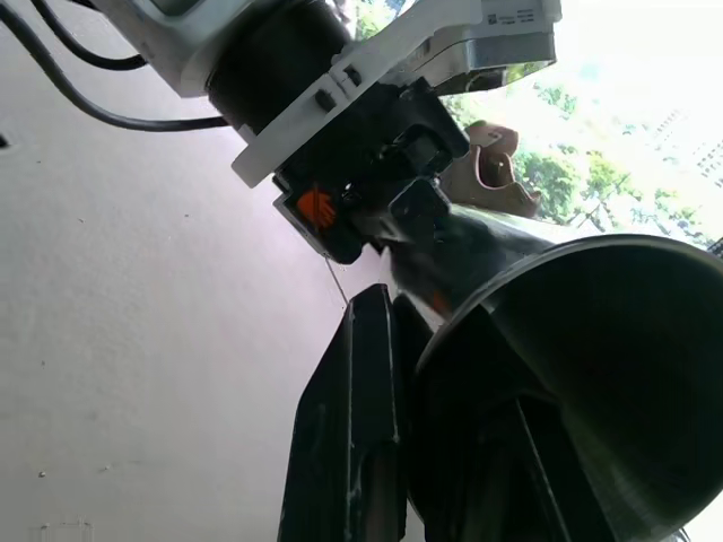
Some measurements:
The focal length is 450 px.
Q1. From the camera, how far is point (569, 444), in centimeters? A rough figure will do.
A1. Roughly 6 cm

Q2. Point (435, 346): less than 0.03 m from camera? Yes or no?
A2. No

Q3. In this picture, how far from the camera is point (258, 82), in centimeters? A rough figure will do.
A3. Roughly 13 cm

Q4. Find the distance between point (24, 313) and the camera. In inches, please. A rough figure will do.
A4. Roughly 9 in

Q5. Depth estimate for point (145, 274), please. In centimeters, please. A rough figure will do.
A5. Roughly 27 cm

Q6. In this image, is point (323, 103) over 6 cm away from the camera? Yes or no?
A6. Yes

